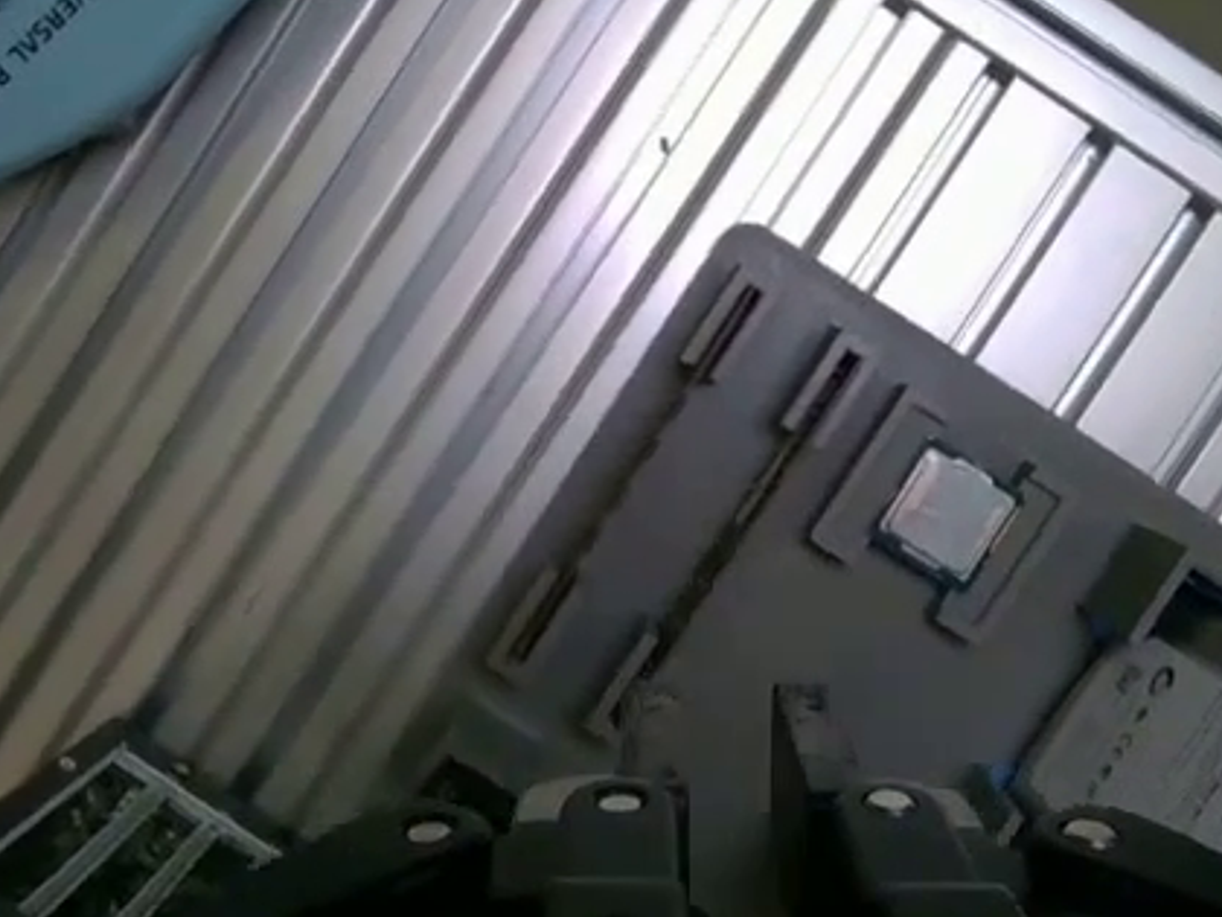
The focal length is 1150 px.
**Would a 1 centimeter slot accommodate the processor chip widthwise? Reply YES or NO.**
NO

**At what distance from the camera does the processor chip appear? A rough figure will do.**
approximately 35 centimeters

